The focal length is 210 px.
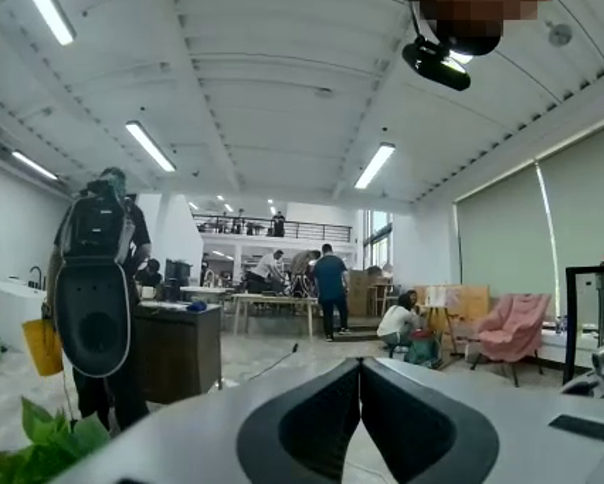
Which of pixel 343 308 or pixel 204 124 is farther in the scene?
pixel 343 308

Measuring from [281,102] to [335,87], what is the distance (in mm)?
648

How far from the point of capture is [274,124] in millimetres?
2647

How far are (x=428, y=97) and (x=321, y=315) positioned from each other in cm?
390.4

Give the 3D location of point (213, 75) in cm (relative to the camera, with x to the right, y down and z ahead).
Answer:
(-99.0, -168.4, 193.8)

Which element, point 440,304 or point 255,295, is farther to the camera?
point 255,295

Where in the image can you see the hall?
[98, 286]

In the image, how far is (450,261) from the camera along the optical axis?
3147 mm

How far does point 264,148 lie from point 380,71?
1998 mm

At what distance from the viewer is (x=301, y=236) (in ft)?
16.384

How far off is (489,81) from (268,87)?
7.362 feet

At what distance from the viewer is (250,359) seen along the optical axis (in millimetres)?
2497

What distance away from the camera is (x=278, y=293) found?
12.890 feet

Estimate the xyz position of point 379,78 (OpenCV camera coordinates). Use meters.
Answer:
(0.663, -1.620, 1.734)

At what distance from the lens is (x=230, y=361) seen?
2.400 meters

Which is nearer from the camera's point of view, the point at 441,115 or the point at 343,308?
the point at 441,115

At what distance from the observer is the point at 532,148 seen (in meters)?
1.564

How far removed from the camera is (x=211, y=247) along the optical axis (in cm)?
532.2
